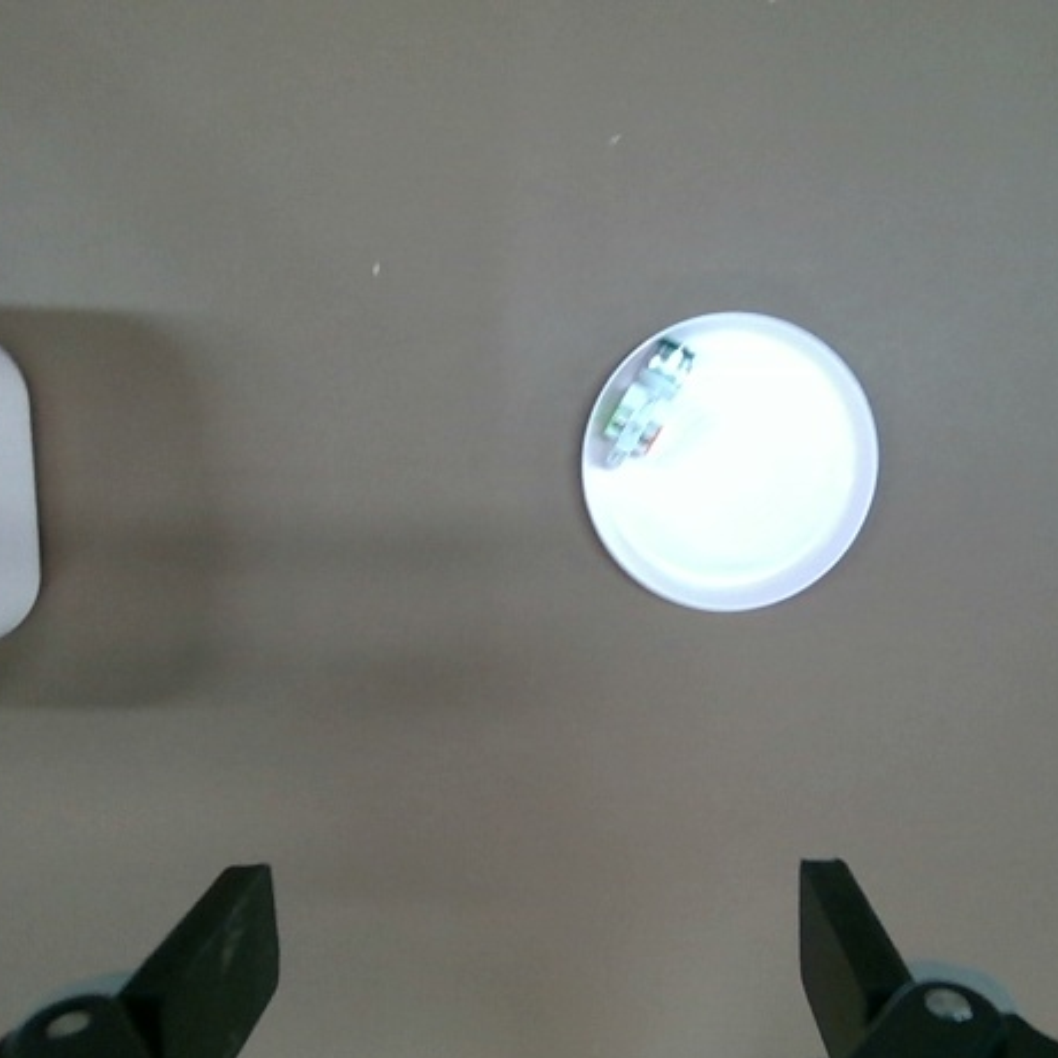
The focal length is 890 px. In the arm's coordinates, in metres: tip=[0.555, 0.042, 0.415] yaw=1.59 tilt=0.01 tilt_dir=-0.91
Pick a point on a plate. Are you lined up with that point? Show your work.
Plate: pixel (746, 500)
Where the gripper would land: (578, 568)
Offset right in the image ≈ 0.109 m
Offset up in the image ≈ 0.043 m
Image right, in the arm's axes = (cos(yaw), sin(yaw)) = (cos(1.59), sin(1.59)) = (-0.019, 1.000)
Image up, in the arm's axes = (-sin(yaw), cos(yaw)) = (-1.000, -0.019)
Move = offset right × image right + offset up × image up = 0.109 × (-0.019, 1.000) + 0.043 × (-1.000, -0.019) = (-0.045, 0.108) m
Goal = tip + move = (0.555, 0.042) + (-0.045, 0.108) = (0.510, 0.150) m
Distance to move = √((-0.045)² + 0.108²) = 0.117 m
Lined up (within 0.02 m)? 0.117 ≥ 0.02, so no
